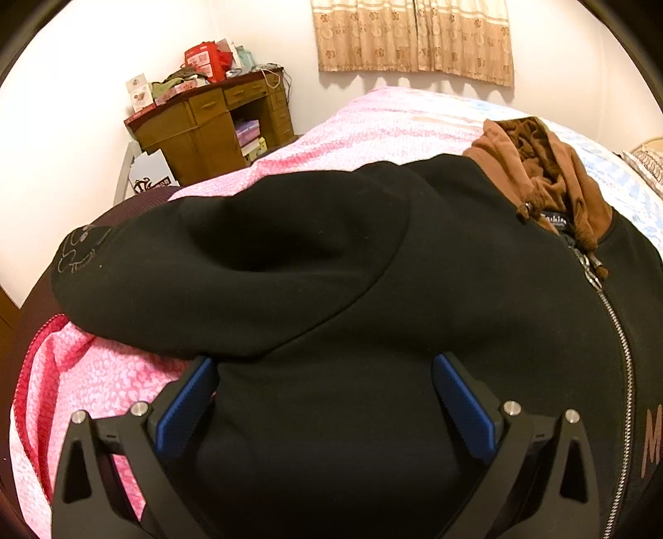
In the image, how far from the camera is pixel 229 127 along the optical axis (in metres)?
1.148

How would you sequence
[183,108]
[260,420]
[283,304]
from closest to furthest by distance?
[260,420], [283,304], [183,108]

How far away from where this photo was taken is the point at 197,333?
0.328 feet

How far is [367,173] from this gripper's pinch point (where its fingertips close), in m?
0.108

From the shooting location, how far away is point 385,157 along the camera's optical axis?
0.262 meters

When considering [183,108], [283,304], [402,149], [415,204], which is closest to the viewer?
[283,304]

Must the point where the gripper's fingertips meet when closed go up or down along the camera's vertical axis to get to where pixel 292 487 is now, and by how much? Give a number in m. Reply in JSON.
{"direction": "down", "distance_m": 0.033}

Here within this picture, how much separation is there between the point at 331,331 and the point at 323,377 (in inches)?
0.73

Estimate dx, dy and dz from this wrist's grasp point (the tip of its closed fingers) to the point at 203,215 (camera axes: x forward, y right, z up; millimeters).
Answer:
(5, -72, 75)

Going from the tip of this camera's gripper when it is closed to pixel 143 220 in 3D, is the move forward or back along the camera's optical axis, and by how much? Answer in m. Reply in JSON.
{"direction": "forward", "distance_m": 0.028}

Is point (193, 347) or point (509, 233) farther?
point (509, 233)

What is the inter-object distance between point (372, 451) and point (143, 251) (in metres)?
0.163

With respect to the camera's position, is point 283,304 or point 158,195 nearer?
point 283,304

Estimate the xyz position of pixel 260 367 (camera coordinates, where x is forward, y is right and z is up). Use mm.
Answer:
(97, -26, -34)

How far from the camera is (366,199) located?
0.394 feet

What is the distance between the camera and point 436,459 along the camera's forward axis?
66mm

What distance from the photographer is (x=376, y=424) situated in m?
0.078

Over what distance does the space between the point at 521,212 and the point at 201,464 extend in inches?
9.63

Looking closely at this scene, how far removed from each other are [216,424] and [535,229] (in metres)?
0.230

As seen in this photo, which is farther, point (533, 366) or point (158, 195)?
point (158, 195)

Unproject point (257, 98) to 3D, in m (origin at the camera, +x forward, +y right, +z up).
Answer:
(1.279, -0.438, 1.195)

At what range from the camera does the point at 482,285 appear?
103mm

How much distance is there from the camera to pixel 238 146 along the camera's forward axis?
125.8 centimetres

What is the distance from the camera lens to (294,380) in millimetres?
92

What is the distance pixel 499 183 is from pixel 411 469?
0.769 feet

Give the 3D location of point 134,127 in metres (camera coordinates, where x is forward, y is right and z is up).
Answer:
(0.951, -1.114, 0.904)
